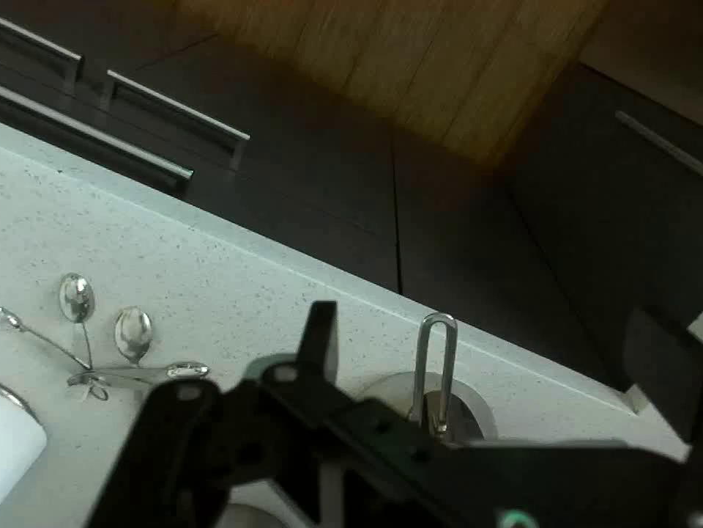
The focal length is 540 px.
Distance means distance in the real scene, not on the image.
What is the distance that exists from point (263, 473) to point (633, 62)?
0.975m

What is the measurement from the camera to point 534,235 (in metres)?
0.967

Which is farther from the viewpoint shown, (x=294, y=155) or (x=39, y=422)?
(x=294, y=155)

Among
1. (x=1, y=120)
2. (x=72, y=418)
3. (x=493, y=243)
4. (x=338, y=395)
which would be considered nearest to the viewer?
(x=338, y=395)

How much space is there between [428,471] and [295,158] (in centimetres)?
67.4

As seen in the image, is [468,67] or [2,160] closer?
[2,160]

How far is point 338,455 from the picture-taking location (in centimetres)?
9.0

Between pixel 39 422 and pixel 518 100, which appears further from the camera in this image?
pixel 518 100

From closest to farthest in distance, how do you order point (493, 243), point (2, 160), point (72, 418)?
point (2, 160) < point (72, 418) < point (493, 243)

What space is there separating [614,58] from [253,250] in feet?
2.701

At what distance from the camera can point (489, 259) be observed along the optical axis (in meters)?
0.760

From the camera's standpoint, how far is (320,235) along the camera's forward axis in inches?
22.57

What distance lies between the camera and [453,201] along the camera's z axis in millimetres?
917

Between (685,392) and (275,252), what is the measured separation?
1.228ft

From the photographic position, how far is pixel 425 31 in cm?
113.1

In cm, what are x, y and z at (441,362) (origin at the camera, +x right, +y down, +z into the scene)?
(8.3, 9.1, 49.3)

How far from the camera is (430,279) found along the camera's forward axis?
60.7cm

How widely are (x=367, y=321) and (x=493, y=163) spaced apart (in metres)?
0.886

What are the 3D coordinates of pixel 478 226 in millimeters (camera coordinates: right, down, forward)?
(206, -61, 860)

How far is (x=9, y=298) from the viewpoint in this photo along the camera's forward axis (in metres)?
0.478

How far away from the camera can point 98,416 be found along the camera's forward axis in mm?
539

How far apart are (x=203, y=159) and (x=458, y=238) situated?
370 millimetres

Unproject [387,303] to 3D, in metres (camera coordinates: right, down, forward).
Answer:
(0.033, 0.037, 0.489)
